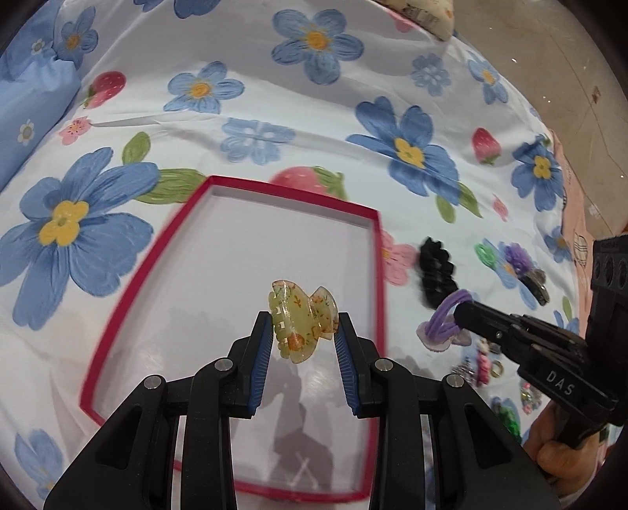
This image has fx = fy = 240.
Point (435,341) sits 14 centimetres from the camera.
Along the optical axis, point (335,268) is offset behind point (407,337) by 3 centimetres.
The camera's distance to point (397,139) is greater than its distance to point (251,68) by 10 centimetres.
